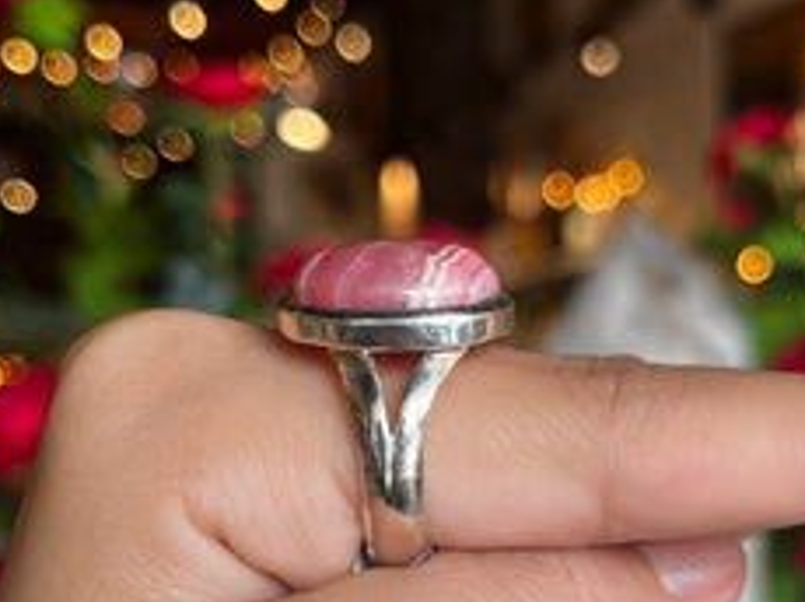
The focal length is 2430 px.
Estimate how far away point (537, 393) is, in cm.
21.9
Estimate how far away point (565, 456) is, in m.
0.215
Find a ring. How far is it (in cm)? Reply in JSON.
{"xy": [407, 327], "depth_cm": 21.0}
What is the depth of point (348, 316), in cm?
21.1
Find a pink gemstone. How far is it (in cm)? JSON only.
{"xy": [397, 278], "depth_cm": 21.2}
